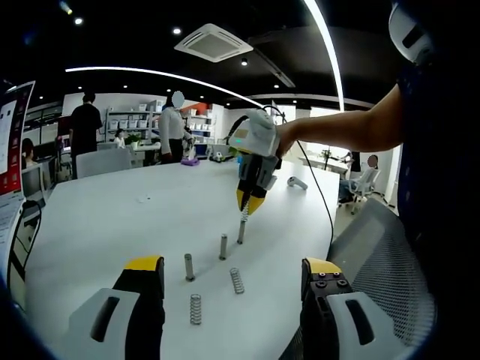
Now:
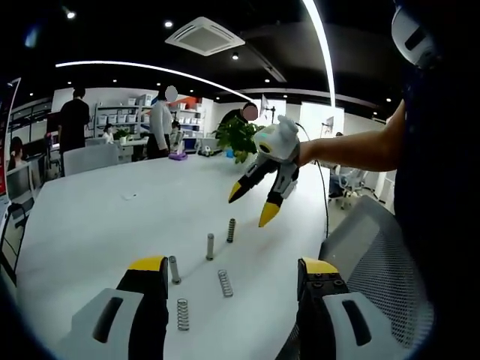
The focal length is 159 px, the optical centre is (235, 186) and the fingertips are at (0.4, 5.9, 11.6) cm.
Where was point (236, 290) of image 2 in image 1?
[247, 287]
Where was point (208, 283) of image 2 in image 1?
[220, 281]
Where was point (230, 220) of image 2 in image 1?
[241, 222]
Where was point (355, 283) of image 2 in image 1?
[359, 283]
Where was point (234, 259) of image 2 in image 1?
[245, 259]
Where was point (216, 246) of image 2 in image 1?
[228, 246]
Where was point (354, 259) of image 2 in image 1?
[360, 261]
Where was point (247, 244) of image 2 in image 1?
[257, 245]
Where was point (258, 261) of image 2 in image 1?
[268, 261]
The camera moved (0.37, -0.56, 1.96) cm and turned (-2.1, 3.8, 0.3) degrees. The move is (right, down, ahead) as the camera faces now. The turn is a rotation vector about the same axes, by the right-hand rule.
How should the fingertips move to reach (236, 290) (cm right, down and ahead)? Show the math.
Match in image 1: (247, 287)
Lens distortion: too large to triangulate
Estimated depth ≈ 22.4 cm
Right of the camera ≈ 0.1 cm
Down from the camera ≈ 17.3 cm
Offset = (right, down, depth) - fingertips = (0.1, 17.3, 22.4) - (0.4, 5.9, 11.6) = (-0.3, 11.4, 10.8) cm
Between the fingers? no
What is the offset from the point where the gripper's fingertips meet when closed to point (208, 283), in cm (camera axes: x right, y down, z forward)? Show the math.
Match in image 1: (220, 281)
Lens distortion: too large to triangulate
Estimated depth ≈ 23.0 cm
Right of the camera ≈ -4.7 cm
Down from the camera ≈ 16.5 cm
Offset = (right, down, depth) - fingertips = (-4.7, 16.5, 23.0) - (0.4, 5.9, 11.6) = (-5.1, 10.6, 11.4) cm
Between the fingers? no
